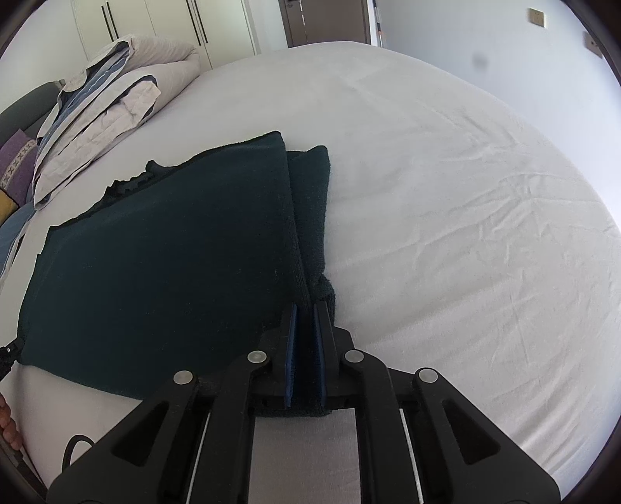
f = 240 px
| more distant of the spot at (x=351, y=254) / the spot at (x=266, y=324) | the spot at (x=351, y=254) |
| the spot at (x=491, y=329) z distance from camera | 11.9 centimetres |
| range delta the spot at (x=253, y=116) minus the spot at (x=495, y=324) | 19.8 centimetres |
| the spot at (x=284, y=79) behind the spot at (x=458, y=260) (depth) | 29.9 centimetres |
| measured distance the spot at (x=495, y=324) to the spot at (x=458, y=260) | 5.6 centimetres |
